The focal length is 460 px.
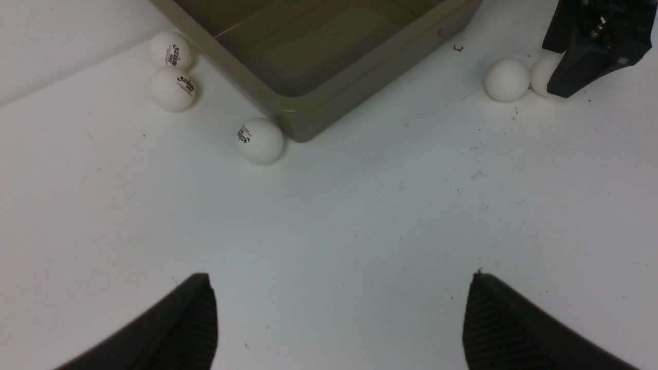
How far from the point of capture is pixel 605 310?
363mm

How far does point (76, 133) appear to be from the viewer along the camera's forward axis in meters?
0.415

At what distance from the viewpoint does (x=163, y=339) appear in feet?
0.282

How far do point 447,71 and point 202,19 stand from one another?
25.2 centimetres

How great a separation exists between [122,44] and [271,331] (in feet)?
1.063

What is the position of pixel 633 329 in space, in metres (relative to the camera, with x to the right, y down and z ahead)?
(0.231, 0.106, 0.357)

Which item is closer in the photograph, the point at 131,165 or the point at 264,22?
the point at 131,165

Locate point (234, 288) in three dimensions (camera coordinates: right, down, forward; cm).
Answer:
(-7.4, 7.4, 35.3)

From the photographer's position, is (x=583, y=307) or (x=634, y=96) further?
(x=634, y=96)

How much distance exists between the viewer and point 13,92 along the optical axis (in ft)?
1.404

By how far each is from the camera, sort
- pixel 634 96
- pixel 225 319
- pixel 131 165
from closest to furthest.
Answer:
1. pixel 225 319
2. pixel 131 165
3. pixel 634 96

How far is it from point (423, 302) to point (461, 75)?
0.251 m

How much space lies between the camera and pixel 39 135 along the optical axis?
1.351 ft

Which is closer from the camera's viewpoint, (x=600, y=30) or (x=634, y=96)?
(x=600, y=30)

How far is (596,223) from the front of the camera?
40.3 centimetres

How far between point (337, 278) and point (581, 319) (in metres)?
0.189

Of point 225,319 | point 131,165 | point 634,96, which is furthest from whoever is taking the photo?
point 634,96

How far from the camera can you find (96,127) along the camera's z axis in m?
0.421

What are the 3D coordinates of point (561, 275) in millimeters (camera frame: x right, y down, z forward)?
(185, 68, 376)

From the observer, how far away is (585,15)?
0.381 m

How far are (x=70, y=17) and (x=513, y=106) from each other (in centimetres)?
42.2

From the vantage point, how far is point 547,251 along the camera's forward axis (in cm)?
38.6

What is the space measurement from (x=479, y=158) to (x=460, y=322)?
0.158 m
